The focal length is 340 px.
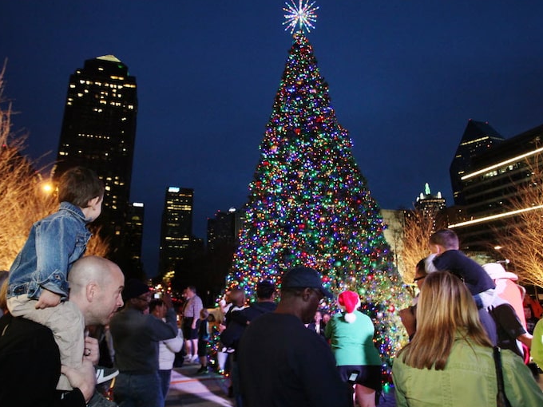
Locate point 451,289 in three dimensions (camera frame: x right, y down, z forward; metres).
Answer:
(1.09, 0.52, 2.02)

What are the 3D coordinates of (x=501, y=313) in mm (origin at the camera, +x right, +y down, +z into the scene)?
(2707, 1292, 3926)

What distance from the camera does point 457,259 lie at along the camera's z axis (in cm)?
320

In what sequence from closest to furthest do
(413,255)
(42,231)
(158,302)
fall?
(42,231), (158,302), (413,255)

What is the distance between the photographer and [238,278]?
13198 millimetres

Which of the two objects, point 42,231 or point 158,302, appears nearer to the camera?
point 42,231

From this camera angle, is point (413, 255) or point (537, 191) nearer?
point (537, 191)

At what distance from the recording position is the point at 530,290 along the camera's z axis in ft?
152

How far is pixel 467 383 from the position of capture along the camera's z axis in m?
1.77

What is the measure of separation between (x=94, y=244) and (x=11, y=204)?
1049 cm

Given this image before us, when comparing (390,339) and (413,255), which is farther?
(413,255)

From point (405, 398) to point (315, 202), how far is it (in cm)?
1139

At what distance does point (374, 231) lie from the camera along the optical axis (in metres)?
13.0

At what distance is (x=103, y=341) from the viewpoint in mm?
6504

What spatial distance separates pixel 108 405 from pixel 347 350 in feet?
12.5

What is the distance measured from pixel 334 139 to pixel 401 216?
910 inches

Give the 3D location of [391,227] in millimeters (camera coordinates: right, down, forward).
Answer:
(11682, 2359, 32786)

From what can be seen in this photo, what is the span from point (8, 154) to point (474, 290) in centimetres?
1258

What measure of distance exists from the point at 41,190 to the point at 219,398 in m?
15.3

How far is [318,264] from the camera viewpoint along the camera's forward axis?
41.0 feet

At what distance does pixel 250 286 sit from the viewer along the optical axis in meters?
12.8

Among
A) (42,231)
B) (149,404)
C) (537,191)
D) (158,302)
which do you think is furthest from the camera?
(537,191)

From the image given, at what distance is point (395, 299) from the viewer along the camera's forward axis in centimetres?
1071
